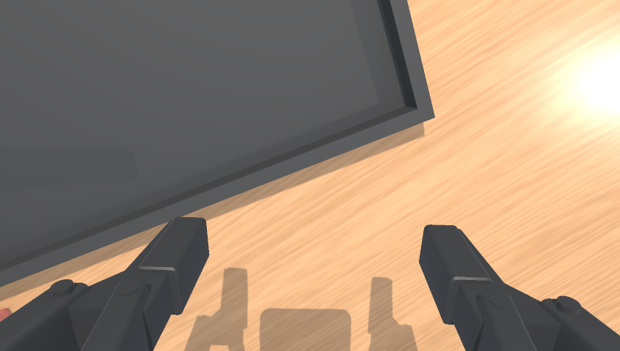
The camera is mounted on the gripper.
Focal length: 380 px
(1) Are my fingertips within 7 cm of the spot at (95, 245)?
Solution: Nope
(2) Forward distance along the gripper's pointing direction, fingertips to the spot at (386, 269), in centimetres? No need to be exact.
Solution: Something like 9 cm.
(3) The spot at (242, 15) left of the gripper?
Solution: Yep
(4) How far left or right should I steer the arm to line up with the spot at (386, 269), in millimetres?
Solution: About 42 mm to the right, I think.
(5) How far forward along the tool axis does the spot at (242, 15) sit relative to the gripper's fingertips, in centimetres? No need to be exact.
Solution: About 8 cm.
